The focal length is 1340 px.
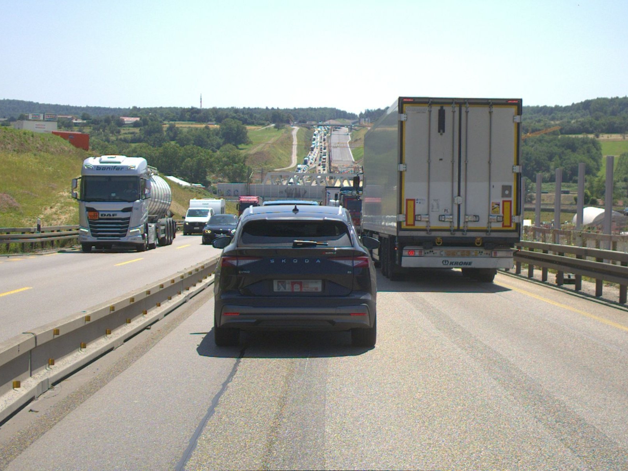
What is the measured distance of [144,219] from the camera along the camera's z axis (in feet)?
170

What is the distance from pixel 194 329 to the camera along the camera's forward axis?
17538 millimetres

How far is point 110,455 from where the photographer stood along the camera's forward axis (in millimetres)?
8531

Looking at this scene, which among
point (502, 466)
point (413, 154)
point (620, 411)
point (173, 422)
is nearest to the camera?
point (502, 466)

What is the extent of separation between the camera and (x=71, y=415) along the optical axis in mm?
10139

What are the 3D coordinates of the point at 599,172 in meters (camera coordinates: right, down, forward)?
(11.03, -2.43, 51.96)

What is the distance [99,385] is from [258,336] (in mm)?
2815

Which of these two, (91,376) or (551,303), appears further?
(551,303)

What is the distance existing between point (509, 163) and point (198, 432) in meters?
19.2

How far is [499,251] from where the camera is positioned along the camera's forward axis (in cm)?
2793

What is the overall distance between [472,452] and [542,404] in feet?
8.10

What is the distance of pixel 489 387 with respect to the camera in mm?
12041

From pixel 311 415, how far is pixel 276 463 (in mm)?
1873

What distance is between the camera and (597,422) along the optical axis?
10.00 meters

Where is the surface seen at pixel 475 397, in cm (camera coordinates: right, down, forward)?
(137, 136, 1134)

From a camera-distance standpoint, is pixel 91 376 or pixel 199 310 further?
pixel 199 310

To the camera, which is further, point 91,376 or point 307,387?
point 91,376

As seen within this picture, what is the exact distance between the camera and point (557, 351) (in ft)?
50.0

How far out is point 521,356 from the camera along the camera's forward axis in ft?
48.2

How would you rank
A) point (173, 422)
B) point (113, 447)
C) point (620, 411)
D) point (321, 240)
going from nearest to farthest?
point (113, 447)
point (173, 422)
point (620, 411)
point (321, 240)

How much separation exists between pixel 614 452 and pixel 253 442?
2374 millimetres

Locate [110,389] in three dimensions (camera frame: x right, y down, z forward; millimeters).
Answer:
(-1759, 1322, 11609)

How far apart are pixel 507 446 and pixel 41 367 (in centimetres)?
417
